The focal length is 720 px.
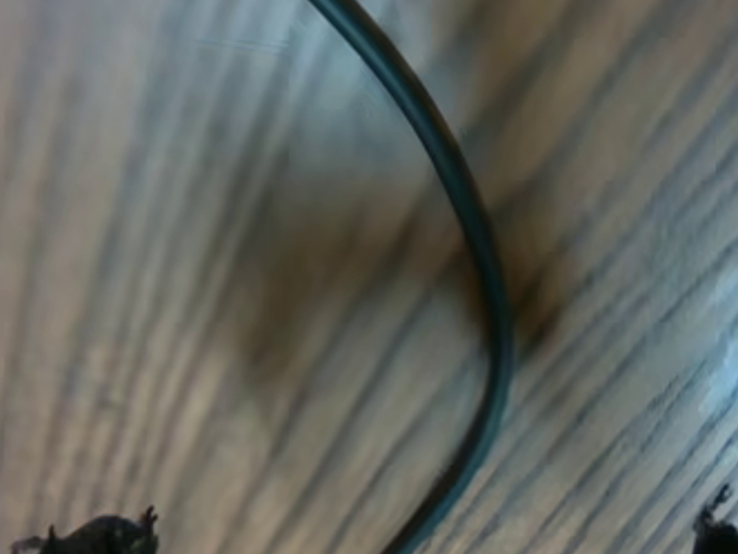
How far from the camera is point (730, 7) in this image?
0.097 metres

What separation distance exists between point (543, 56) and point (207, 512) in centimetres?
10.8

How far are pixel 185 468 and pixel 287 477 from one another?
0.81 inches

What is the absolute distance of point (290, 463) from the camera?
0.140 meters

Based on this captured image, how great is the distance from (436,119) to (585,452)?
6.6 cm

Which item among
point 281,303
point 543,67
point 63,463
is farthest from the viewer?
point 63,463

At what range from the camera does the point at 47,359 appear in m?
0.139

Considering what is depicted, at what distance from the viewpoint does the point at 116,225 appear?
0.412 ft

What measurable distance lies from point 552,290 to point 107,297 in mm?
78

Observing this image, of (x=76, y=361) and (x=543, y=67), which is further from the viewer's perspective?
(x=76, y=361)

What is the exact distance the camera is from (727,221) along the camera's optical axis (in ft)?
0.356

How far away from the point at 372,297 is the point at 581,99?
0.152 ft

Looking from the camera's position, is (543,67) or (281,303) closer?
(543,67)

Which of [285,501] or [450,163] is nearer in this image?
[450,163]

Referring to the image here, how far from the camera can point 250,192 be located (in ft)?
0.391

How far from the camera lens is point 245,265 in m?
0.124

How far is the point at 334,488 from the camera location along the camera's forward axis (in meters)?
0.140

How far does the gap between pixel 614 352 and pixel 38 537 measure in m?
0.126

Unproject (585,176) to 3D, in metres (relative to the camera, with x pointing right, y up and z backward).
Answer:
(0.034, 0.015, -0.109)

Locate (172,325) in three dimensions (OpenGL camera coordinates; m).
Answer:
(-0.035, -0.009, -0.132)

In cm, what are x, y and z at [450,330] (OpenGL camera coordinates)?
(1.4, -0.9, -12.3)

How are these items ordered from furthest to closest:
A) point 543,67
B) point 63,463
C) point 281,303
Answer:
point 63,463 > point 281,303 > point 543,67

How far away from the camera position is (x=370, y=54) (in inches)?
4.24
